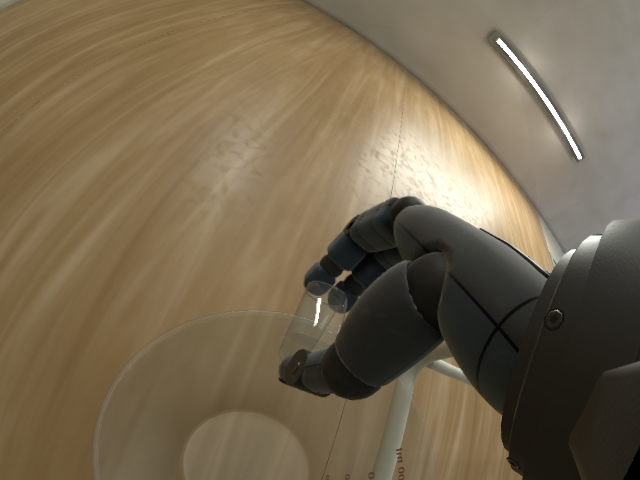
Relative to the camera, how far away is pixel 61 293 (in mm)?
234

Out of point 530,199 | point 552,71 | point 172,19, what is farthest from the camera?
point 530,199

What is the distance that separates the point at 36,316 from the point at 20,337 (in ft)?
0.12

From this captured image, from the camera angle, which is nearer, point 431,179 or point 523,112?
point 431,179

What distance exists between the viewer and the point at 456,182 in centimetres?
94.3

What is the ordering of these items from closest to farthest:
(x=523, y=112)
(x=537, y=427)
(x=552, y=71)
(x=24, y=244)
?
1. (x=537, y=427)
2. (x=24, y=244)
3. (x=552, y=71)
4. (x=523, y=112)

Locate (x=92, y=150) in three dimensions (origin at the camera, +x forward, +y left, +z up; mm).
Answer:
(325, 365, 144)

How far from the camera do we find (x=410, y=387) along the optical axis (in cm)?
27.5

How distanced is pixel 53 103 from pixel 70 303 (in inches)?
15.32

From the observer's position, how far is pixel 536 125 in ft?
4.34

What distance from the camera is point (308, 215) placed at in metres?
0.49

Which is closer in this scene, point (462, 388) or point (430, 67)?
point (462, 388)

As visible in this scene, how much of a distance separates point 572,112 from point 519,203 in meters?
0.76

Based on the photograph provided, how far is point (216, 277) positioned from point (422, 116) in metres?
1.12

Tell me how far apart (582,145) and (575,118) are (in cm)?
22.9

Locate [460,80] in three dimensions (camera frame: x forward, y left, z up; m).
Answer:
(1.335, -0.846, 0.961)

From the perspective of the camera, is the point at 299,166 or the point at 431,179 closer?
the point at 299,166

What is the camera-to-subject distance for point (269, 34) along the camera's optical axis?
0.78 meters

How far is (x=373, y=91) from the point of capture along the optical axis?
36.85 inches

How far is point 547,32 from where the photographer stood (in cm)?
87.0

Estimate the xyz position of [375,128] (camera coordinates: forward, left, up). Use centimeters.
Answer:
(78.7, -16.8, 33.8)

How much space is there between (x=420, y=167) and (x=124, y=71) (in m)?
0.85

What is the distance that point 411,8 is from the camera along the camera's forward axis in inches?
43.44
